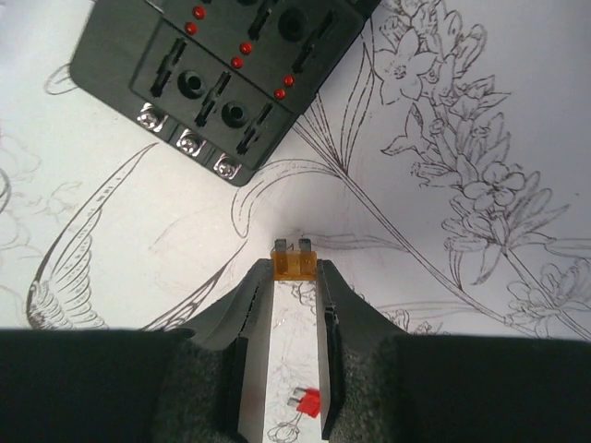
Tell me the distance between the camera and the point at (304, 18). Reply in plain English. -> Roughly 3.9 inches from the viewpoint.
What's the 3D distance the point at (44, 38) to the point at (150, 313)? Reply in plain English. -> Around 4.7 inches, point to point.
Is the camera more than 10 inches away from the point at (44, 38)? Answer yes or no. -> No
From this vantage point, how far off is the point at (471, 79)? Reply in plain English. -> 4.9 inches or so.
